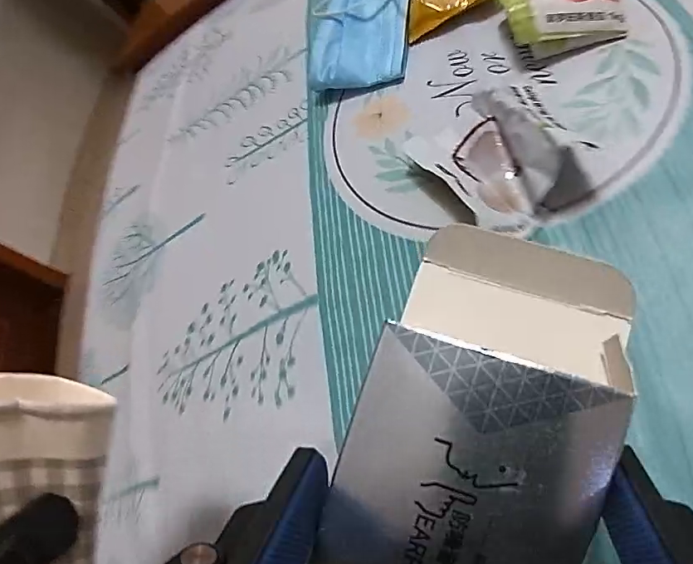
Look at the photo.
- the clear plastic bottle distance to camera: clear plastic bottle not found
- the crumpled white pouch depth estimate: 21.2 centimeters
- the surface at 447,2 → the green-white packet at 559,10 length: 8.2 centimeters
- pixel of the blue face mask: 358,36
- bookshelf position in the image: not in this picture
